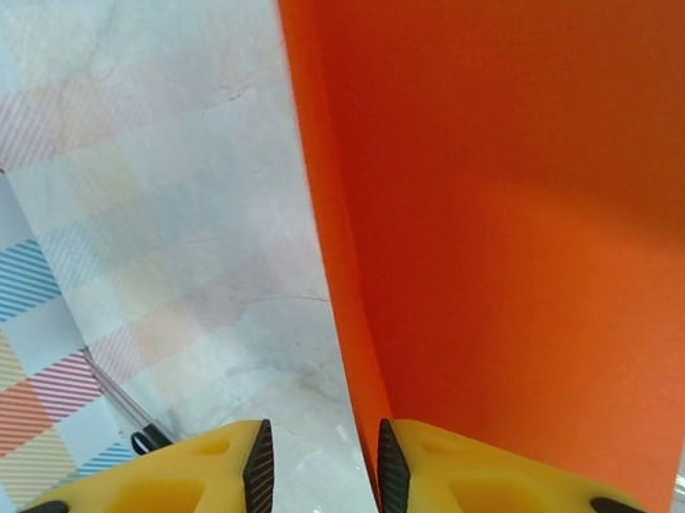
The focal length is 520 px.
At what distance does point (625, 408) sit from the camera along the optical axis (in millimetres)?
122

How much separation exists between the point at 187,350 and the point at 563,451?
0.267 m

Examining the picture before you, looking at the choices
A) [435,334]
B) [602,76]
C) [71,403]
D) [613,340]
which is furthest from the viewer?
[71,403]

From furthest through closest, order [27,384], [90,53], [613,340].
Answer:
[27,384] > [90,53] > [613,340]

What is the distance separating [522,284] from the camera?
12.7 centimetres

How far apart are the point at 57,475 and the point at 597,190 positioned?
845 millimetres

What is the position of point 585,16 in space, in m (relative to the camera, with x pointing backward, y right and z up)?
(-0.093, 0.043, 0.043)

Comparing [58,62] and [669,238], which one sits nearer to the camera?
[669,238]

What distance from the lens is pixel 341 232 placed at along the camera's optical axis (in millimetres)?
164

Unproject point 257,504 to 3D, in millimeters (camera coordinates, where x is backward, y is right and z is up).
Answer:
(-79, -13, -38)

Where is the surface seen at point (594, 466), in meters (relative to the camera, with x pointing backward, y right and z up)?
(-0.135, 0.064, -0.054)

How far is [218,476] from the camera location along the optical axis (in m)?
0.069

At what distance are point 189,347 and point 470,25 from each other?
291 millimetres

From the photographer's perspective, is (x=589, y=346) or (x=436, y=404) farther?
(x=436, y=404)

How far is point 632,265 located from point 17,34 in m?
0.374

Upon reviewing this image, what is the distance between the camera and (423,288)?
0.494 feet

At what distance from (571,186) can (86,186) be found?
33.9 cm

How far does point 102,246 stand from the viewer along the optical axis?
394 mm

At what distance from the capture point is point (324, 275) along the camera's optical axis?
0.189 meters

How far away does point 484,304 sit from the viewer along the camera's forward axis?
13.8 centimetres

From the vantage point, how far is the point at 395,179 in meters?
0.140

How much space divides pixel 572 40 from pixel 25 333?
746 millimetres

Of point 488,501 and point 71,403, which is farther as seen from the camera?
point 71,403
